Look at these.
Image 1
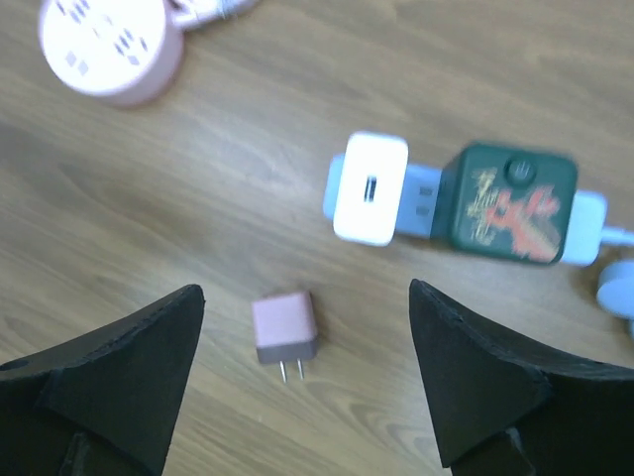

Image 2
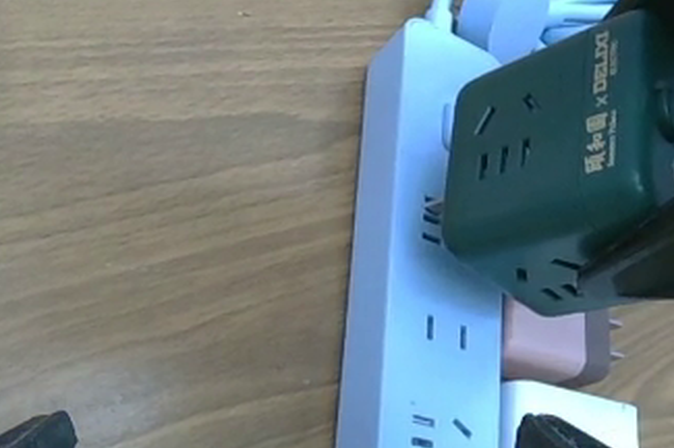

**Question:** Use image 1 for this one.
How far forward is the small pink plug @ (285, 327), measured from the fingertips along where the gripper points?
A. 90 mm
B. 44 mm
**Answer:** B

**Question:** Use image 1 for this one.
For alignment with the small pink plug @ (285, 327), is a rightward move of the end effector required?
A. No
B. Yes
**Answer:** A

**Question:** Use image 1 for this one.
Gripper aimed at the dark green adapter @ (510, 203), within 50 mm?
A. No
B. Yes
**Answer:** A

